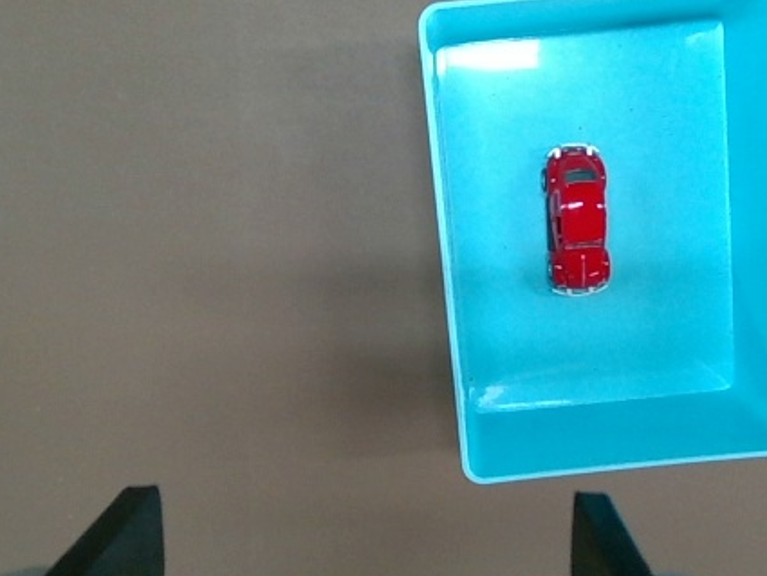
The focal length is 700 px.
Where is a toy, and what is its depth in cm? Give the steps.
Position in the image: (572, 172)
Opposite edges: (572, 144), (579, 292)
Size in pixels = √((579 − 572)² + (292 − 144)²) = 148 px
Real size ≈ 11.3 cm
Distance = focal length × real size / size in pixels = 700 × 11.3 / 148 = 53.4 cm
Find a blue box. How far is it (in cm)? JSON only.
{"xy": [677, 365], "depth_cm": 56.6}
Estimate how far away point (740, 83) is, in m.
0.51
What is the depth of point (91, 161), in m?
0.55
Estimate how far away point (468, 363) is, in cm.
56.8
